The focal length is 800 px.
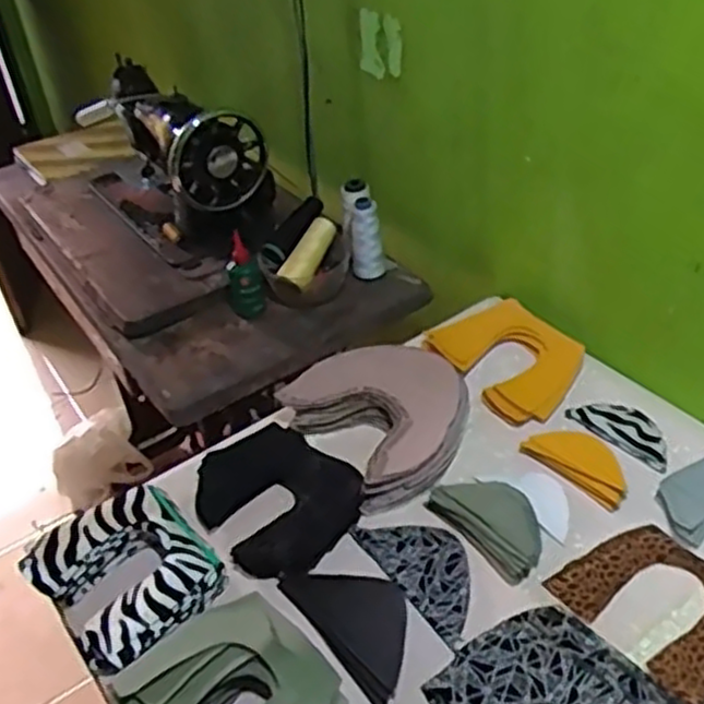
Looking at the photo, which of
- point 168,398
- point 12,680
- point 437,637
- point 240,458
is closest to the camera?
point 437,637

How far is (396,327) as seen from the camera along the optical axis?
1.06 metres

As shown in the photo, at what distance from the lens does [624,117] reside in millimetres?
738

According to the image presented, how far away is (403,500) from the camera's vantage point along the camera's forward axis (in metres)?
0.79

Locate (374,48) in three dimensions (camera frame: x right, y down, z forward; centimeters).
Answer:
(2.9, -39.0, 101.2)

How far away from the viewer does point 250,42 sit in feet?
4.30

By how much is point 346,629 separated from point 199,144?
0.62 m

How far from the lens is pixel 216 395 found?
963mm

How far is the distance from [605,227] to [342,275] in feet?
1.23

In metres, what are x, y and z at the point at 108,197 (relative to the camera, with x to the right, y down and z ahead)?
(-0.403, -0.257, 1.318)

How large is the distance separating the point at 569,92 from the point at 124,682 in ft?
2.15

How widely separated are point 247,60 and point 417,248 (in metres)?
0.49

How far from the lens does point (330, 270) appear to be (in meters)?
1.06

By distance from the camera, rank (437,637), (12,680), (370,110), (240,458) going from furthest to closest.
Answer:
(12,680)
(370,110)
(240,458)
(437,637)

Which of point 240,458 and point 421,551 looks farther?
point 240,458

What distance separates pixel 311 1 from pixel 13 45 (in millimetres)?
1377

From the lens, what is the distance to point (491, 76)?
0.87 meters

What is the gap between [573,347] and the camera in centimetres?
90.6

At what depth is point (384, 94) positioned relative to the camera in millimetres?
1061

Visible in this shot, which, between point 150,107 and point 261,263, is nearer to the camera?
point 261,263

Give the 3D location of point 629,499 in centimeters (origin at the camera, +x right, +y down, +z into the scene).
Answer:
(26.0, 13.8, 75.9)

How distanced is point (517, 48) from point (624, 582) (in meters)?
0.52

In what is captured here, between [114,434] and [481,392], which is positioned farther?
[114,434]
